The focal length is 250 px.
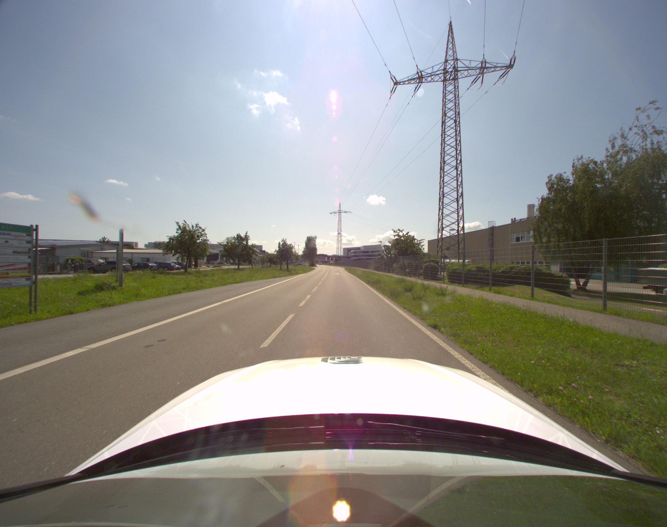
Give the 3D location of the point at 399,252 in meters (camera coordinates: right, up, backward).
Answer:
(7.64, 1.20, -30.96)

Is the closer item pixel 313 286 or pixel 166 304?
pixel 166 304

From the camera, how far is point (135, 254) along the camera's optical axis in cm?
6023

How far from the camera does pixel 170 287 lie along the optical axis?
13.9 m

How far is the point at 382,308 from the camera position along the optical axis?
8.18 meters

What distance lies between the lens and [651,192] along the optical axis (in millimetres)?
15556

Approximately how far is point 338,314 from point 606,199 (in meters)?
18.8

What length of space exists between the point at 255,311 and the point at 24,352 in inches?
186

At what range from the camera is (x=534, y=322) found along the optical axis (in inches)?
224

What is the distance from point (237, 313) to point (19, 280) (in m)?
6.30

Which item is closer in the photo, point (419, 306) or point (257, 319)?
point (257, 319)

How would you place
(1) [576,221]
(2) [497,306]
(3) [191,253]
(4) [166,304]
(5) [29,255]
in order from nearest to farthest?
1. (2) [497,306]
2. (5) [29,255]
3. (4) [166,304]
4. (1) [576,221]
5. (3) [191,253]

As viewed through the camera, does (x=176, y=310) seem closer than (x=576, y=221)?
Yes

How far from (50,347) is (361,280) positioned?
711 inches

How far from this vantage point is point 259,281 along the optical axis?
2239 cm

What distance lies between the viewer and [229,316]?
752 cm

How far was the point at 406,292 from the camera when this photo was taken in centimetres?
1196

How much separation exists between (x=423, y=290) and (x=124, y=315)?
11.6m

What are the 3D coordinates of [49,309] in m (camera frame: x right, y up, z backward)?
(-9.60, -1.56, -8.29)

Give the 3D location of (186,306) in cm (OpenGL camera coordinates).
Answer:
(-566, -164, -931)

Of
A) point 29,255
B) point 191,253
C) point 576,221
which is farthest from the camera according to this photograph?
point 191,253

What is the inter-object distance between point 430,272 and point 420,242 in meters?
12.7

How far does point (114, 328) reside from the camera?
6.19 meters
